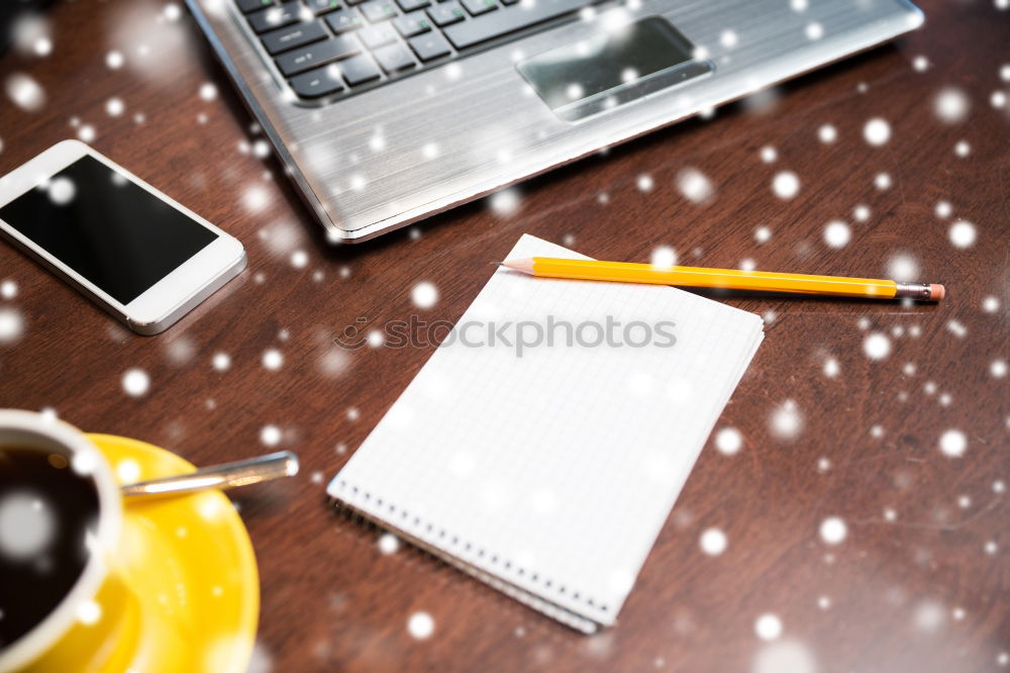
Estimate the true distance between the spiral notebook at [552, 433] and the coffee cup saucer at [183, 571]. Use cm. 15 cm
How wide must the gripper open to fit around the spiral notebook, in cm? 15 cm
Based on this photo, what's the distance between the metal spoon at [218, 475] and the yellow pencil at [724, 278], in cm? 22 cm
When you look at this photo, can you tell me which of the two, the yellow pencil or the metal spoon, is positioned farther away from the camera that took it? the yellow pencil
